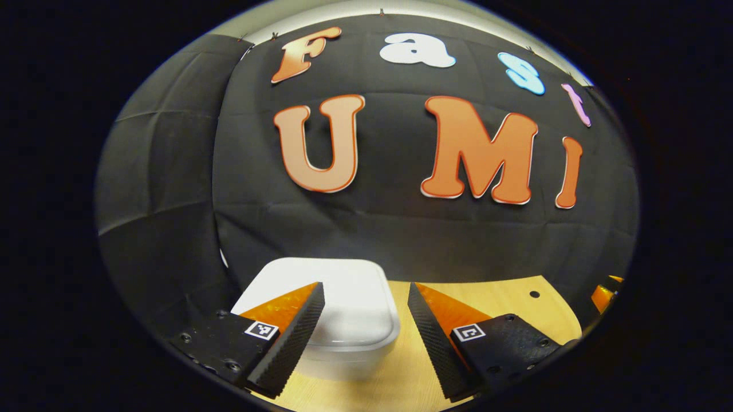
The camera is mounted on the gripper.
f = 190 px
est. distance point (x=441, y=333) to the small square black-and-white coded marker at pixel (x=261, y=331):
97 millimetres
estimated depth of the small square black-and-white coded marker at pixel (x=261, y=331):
64 millimetres
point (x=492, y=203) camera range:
482 millimetres
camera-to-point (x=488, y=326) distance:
62 millimetres
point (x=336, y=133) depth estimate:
494 millimetres
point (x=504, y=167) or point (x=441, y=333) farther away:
point (x=504, y=167)
